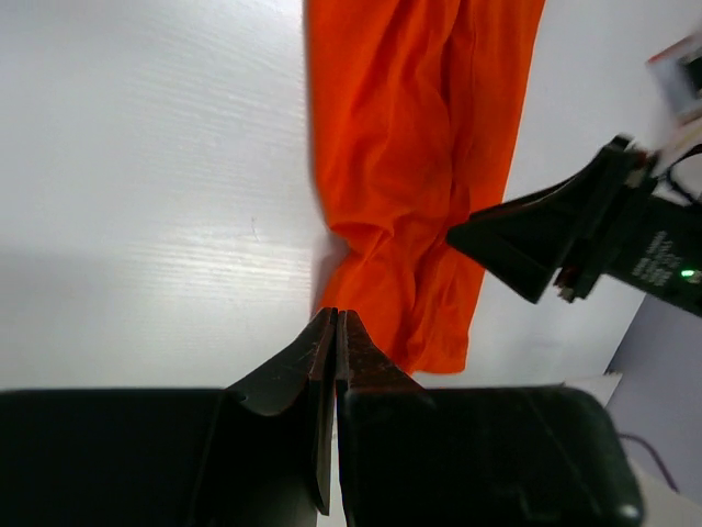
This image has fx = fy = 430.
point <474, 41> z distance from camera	31 cm
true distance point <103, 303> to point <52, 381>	6 cm
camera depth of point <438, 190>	35 cm
